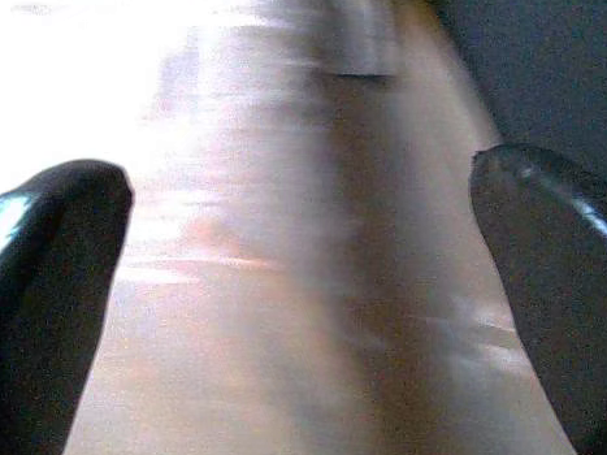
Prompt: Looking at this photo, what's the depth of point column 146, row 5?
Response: About 46.0 cm.

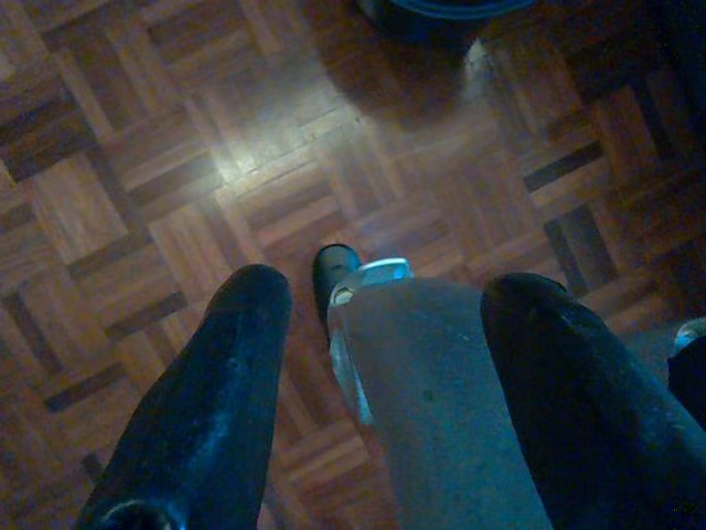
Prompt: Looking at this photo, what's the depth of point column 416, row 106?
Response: About 61.8 cm.

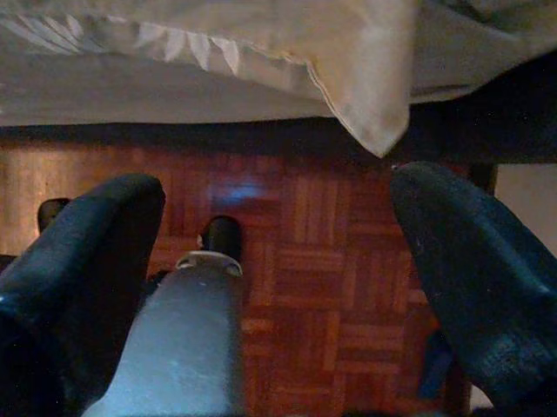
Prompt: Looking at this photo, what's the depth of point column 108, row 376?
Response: About 7.0 cm.

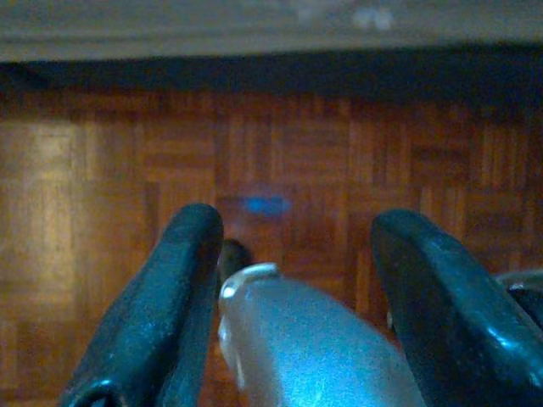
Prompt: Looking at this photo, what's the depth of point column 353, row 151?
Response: About 66.3 cm.

